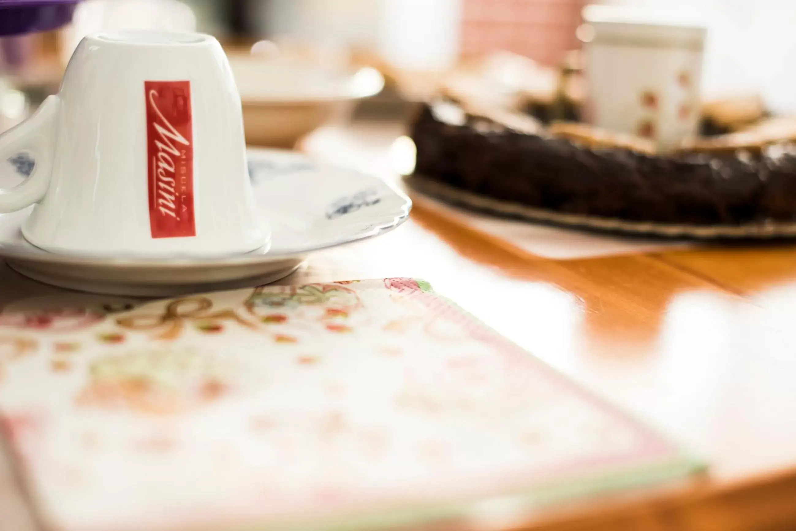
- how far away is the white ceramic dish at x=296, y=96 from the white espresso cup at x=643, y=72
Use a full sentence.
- From the white espresso cup at x=643, y=72 to the white ceramic dish at x=296, y=96 it is 168 millimetres.
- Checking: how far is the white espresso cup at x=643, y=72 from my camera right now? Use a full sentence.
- Measured from the camera, the white espresso cup at x=643, y=72 is 599 millimetres away.
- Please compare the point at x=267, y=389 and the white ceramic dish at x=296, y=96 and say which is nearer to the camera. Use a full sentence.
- Comparing the point at x=267, y=389 with the white ceramic dish at x=296, y=96, the nearer to the camera is the point at x=267, y=389.
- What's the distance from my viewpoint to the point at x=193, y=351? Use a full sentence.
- Along the camera's viewing axis, the point at x=193, y=351 is 408 millimetres out.
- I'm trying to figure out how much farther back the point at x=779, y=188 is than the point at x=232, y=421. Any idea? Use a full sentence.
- The front-to-back separation from the point at x=232, y=421 back to the point at x=779, y=188 is 157 millimetres.
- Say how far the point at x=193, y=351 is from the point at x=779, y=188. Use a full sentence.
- A string stretched from the point at x=193, y=351 to the point at x=779, y=188 would measure 265 millimetres.
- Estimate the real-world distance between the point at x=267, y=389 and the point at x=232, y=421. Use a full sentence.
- A straight line from the point at x=267, y=389 to the point at x=232, y=421 would be 18 millimetres long.
